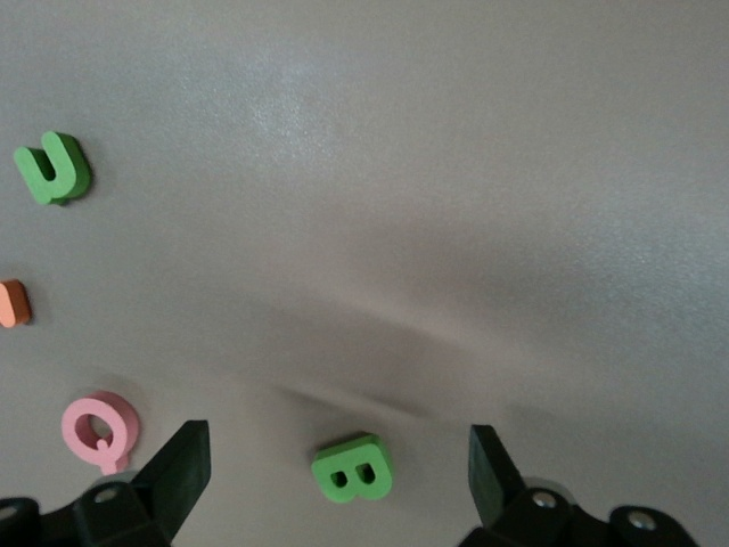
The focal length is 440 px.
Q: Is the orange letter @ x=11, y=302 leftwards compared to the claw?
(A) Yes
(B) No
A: (A)
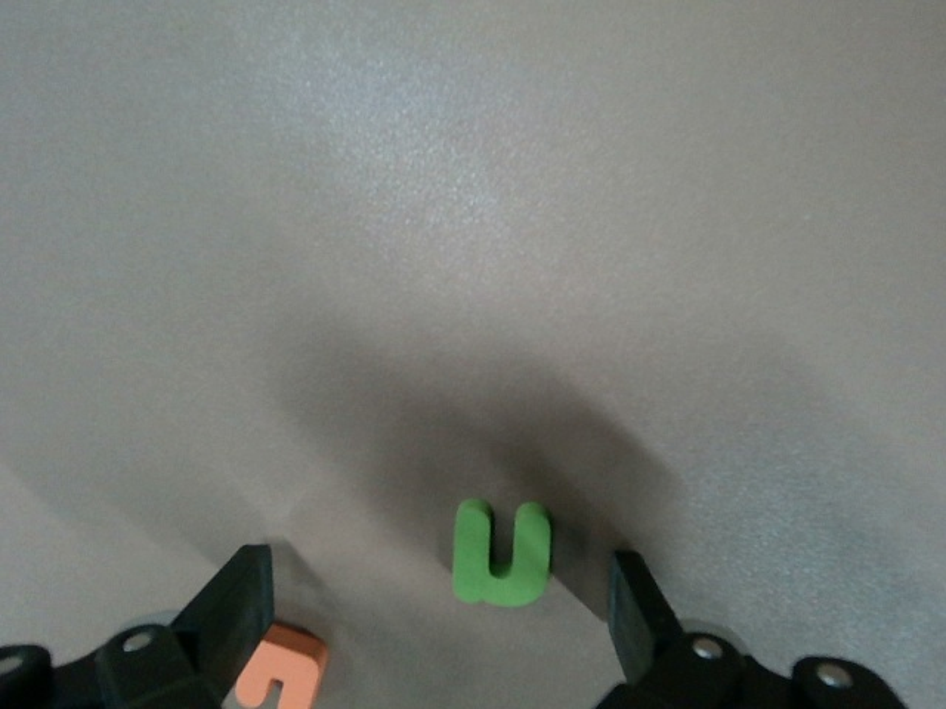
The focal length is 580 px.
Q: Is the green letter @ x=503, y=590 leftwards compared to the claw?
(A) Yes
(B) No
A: (B)
